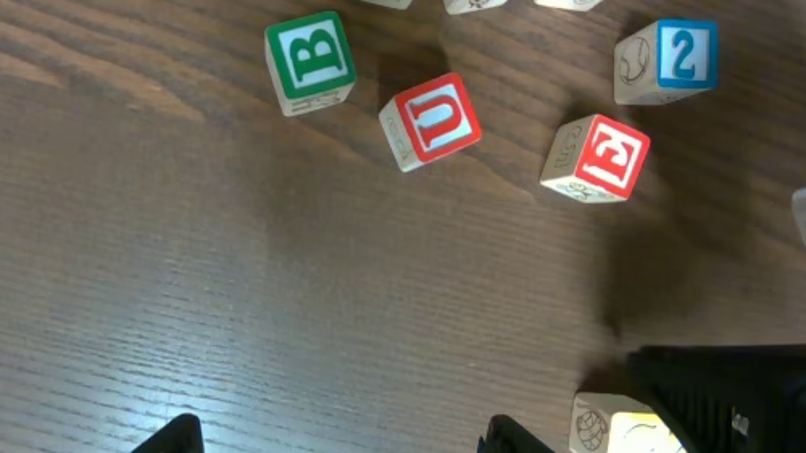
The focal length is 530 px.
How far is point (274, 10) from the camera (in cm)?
23.5
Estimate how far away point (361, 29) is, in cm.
24.1
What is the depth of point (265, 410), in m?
0.24
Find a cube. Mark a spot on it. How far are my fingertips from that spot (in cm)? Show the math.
Where the fingertips would meet: at (333, 445), depth ~ 9.5 cm
Cube: at (311, 66), depth ~ 20.8 cm
Forward = object depth - fingertip depth = 20.8 - 9.5 = 11.3 cm
Right of the fingertips ~ -1.0 cm
Down from the fingertips ~ -11.1 cm
Straight-line distance = sqrt(forward**2 + right**2 + down**2) = sqrt(11.3**2 + (-1.0)**2 + (-11.1)**2) = 15.9 cm
